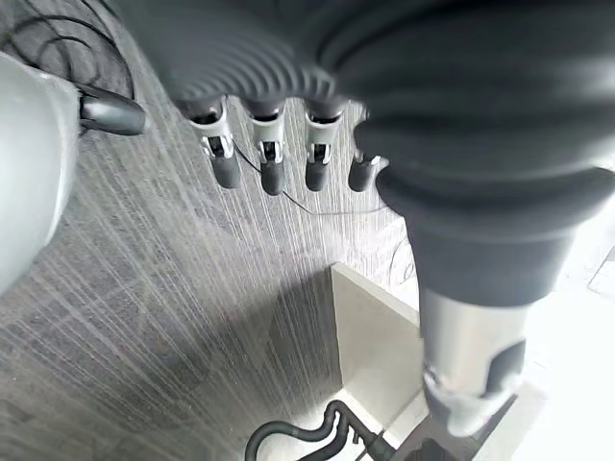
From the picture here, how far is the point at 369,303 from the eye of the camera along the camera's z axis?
3.814 ft

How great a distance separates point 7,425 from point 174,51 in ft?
3.35

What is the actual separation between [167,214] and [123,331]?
329 mm

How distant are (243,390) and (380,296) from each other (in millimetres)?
687

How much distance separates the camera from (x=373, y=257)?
144.5 cm

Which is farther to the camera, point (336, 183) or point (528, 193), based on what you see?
point (336, 183)

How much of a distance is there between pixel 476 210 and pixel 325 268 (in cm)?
117.4

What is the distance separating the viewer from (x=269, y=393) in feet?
4.58

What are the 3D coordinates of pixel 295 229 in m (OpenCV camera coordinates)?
(-0.053, -0.069, 1.001)

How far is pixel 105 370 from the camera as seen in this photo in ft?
2.56

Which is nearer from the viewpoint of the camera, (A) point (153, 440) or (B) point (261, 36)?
(B) point (261, 36)

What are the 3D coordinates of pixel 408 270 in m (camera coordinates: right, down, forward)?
(0.586, 0.125, 1.785)

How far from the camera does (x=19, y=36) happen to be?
17.02 inches

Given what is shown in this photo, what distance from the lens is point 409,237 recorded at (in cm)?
6.7

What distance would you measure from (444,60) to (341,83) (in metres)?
0.02

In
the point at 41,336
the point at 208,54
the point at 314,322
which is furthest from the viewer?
the point at 314,322

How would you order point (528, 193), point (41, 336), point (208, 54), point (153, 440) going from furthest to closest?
point (153, 440) → point (41, 336) → point (208, 54) → point (528, 193)

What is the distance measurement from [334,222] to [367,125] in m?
1.07

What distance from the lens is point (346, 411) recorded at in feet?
3.39

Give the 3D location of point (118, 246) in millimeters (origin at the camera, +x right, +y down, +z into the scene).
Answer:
(-429, -8, 669)

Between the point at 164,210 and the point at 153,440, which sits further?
the point at 153,440

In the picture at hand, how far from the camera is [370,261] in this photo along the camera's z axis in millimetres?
1445

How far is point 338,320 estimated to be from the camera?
1465mm
